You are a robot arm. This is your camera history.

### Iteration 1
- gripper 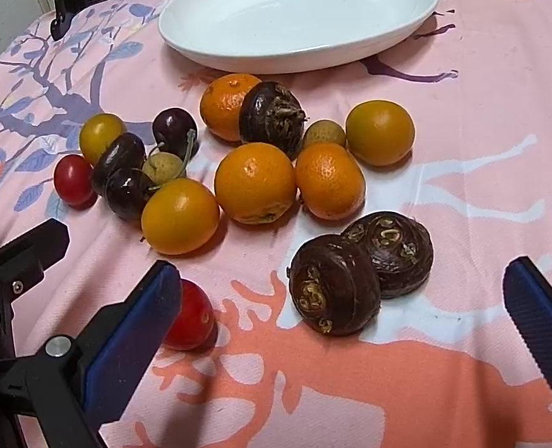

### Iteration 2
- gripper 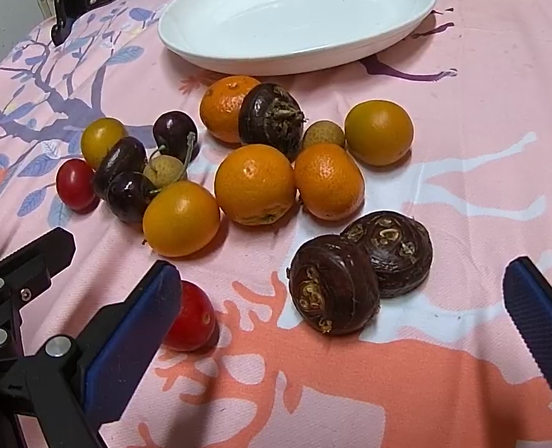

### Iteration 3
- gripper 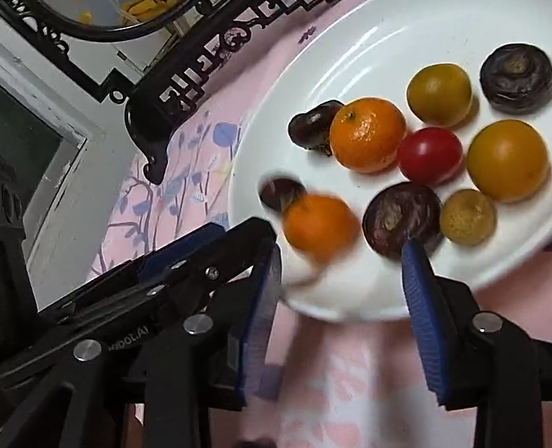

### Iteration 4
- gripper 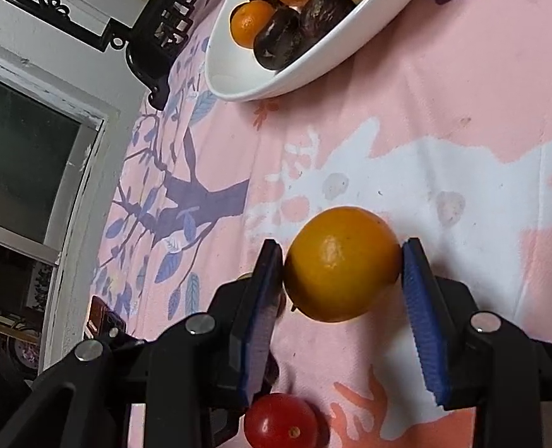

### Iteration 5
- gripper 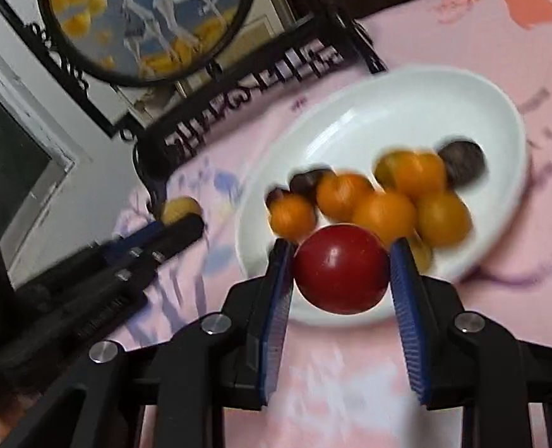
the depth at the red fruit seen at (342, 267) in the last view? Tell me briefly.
Roughly 0.119m from the viewpoint.

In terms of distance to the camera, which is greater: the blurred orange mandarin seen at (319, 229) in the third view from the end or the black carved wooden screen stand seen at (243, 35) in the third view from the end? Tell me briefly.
The black carved wooden screen stand is more distant.

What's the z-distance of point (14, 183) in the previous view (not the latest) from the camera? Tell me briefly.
Its depth is about 1.197m.

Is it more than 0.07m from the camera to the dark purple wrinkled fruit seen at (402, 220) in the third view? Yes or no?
yes

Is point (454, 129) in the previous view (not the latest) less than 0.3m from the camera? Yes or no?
yes

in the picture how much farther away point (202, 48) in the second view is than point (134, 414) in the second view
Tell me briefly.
Around 0.167m deeper.

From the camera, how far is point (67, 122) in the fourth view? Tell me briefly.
1.331m.

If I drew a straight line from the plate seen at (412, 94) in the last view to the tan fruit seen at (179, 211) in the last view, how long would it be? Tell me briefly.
My estimate is 0.243m.

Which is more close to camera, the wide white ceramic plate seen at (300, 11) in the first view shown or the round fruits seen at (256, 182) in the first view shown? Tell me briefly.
The round fruits is the nearer one.

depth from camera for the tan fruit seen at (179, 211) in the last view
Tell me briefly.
Approximately 0.242m.

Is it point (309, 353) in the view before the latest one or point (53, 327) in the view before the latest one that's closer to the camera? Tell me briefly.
Point (309, 353) in the view before the latest one is closer.

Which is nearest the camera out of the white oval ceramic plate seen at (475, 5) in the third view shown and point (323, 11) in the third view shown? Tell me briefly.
Closer: the white oval ceramic plate seen at (475, 5) in the third view shown

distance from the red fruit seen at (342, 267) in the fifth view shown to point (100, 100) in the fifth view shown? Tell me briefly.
Around 1.498m, point to point.

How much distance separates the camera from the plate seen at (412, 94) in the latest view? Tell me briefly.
Its depth is about 0.339m.

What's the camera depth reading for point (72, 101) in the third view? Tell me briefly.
It's about 1.205m away.

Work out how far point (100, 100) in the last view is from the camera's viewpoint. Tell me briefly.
The camera is 1.351m from point (100, 100) in the last view.

